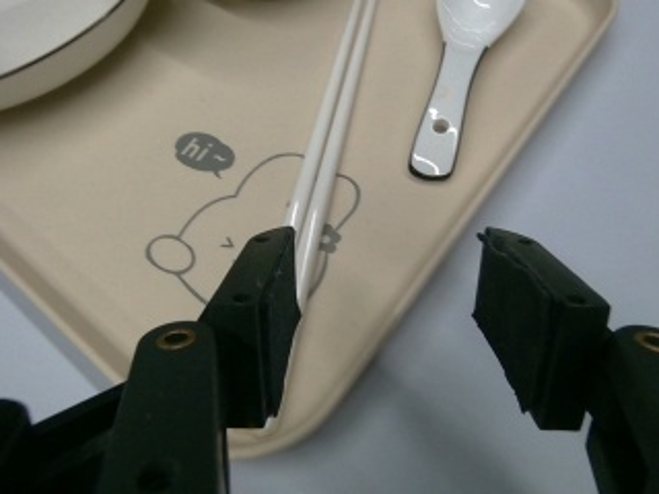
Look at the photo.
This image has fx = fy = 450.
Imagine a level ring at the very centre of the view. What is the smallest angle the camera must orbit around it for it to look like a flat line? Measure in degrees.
58°.
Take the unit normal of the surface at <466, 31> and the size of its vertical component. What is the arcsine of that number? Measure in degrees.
88°.
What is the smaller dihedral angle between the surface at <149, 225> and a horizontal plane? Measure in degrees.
1°.
